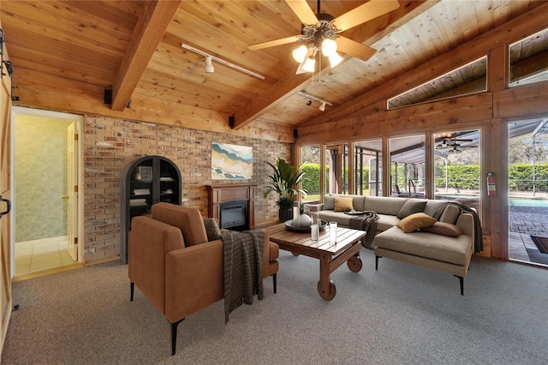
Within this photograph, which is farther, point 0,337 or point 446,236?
point 446,236

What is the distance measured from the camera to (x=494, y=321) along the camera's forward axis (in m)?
2.15

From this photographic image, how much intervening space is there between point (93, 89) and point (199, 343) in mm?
3715

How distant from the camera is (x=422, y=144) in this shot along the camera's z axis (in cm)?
475

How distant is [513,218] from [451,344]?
326 cm

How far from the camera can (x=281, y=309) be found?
234 centimetres

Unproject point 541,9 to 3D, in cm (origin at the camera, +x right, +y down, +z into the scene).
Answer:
(383, -247, 340)

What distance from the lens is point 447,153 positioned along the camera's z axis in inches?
176

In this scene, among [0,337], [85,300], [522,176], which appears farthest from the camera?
[522,176]

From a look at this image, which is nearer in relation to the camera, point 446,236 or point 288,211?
point 446,236

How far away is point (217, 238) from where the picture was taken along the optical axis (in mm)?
2166

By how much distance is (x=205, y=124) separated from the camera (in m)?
4.76

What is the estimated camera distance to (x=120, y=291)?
107 inches

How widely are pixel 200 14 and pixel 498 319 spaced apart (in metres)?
4.35

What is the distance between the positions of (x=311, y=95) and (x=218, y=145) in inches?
89.7

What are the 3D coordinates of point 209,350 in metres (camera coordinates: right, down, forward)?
(-0.49, 1.28, 1.82)

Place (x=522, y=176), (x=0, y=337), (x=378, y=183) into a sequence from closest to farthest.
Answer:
(x=0, y=337) < (x=522, y=176) < (x=378, y=183)

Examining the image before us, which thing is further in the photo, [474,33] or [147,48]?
[474,33]

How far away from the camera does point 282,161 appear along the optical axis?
5.91m

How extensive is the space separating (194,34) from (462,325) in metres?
4.19

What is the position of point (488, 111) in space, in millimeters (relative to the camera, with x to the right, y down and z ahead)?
(3487, -1149, 3869)

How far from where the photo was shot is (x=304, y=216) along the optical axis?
11.1 ft

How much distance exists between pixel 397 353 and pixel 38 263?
4.76 metres
